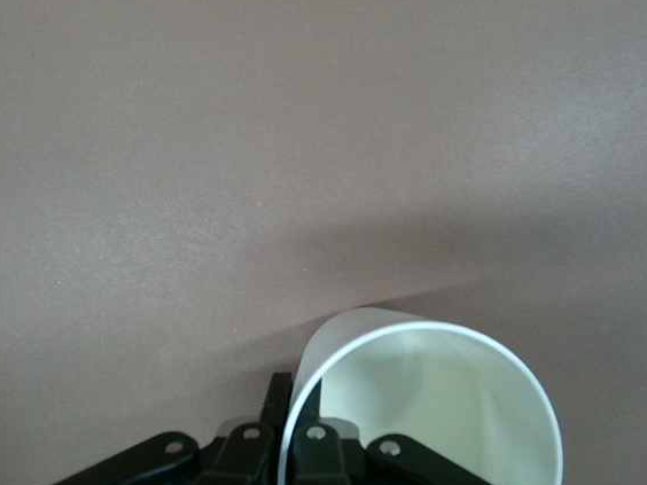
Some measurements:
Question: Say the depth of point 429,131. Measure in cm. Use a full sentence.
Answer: Point 429,131 is at a depth of 20.1 cm.

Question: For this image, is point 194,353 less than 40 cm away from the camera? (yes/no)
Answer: yes

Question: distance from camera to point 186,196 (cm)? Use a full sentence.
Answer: Point 186,196 lies at roughly 20.1 cm from the camera.

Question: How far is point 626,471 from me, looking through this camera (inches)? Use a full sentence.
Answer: The distance between the lens and point 626,471 is 7.9 in.

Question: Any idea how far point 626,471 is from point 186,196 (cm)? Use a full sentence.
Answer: The direct distance between point 626,471 and point 186,196 works out to 23.6 cm.

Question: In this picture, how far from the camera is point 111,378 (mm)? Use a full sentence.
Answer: Seen from the camera, point 111,378 lies at a depth of 201 mm.

